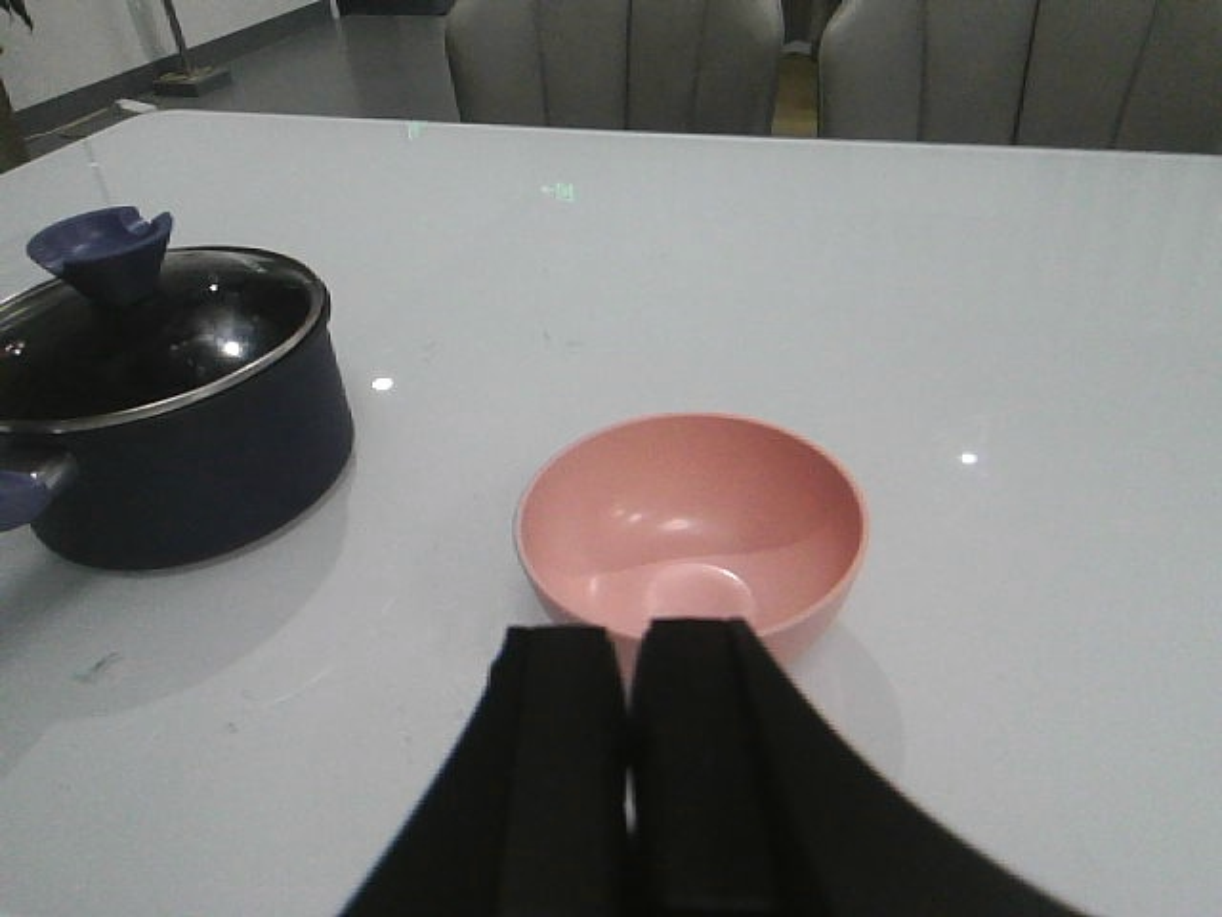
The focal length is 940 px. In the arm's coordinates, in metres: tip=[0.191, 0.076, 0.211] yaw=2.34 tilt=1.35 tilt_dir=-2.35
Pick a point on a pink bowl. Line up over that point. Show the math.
Pink bowl: pixel (673, 514)
Spot straight below the gripper: (630, 694)
Offset right in the picture ≈ 0.005 m
Offset up in the picture ≈ 0.248 m
Picture right, in the arm's axes = (cos(yaw), sin(yaw)) = (cos(2.34), sin(2.34)) = (-0.696, 0.718)
Picture up, in the arm's axes = (-sin(yaw), cos(yaw)) = (-0.718, -0.696)
Move = offset right × picture right + offset up × picture up = 0.005 × (-0.696, 0.718) + 0.248 × (-0.718, -0.696) = (-0.182, -0.169) m
New position = tip + move = (0.191, 0.076) + (-0.182, -0.169) = (0.009, -0.093) m
Distance to move = √((-0.182)² + (-0.169)²) = 0.248 m
Lined up already (within 0.02 m)? 0.248 ≥ 0.02, so no
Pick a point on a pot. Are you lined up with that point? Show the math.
Pot: pixel (176, 419)
Spot straight below the gripper: (630, 694)
Offset right in the picture ≈ -0.193 m
Offset up in the picture ≈ 0.247 m
Picture right, in the arm's axes = (cos(yaw), sin(yaw)) = (cos(2.34), sin(2.34)) = (-0.696, 0.718)
Picture up, in the arm's axes = (-sin(yaw), cos(yaw)) = (-0.718, -0.696)
Move = offset right × picture right + offset up × picture up = -0.193 × (-0.696, 0.718) + 0.247 × (-0.718, -0.696) = (-0.043, -0.310) m
New position = tip + move = (0.191, 0.076) + (-0.043, -0.310) = (0.148, -0.234) m
Distance to move = √((-0.043)² + (-0.310)²) = 0.313 m
Lined up (within 0.02 m)? 0.313 ≥ 0.02, so no
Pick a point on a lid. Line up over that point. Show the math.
Lid: pixel (86, 362)
Spot straight below the gripper: (630, 694)
Offset right in the picture ≈ -0.244 m
Offset up in the picture ≈ 0.285 m
Picture right, in the arm's axes = (cos(yaw), sin(yaw)) = (cos(2.34), sin(2.34)) = (-0.696, 0.718)
Picture up, in the arm's axes = (-sin(yaw), cos(yaw)) = (-0.718, -0.696)
Move = offset right × picture right + offset up × picture up = -0.244 × (-0.696, 0.718) + 0.285 × (-0.718, -0.696) = (-0.035, -0.374) m
New position = tip + move = (0.191, 0.076) + (-0.035, -0.374) = (0.156, -0.298) m
Distance to move = √((-0.035)² + (-0.374)²) = 0.376 m
Lined up already (within 0.02 m)? 0.376 ≥ 0.02, so no
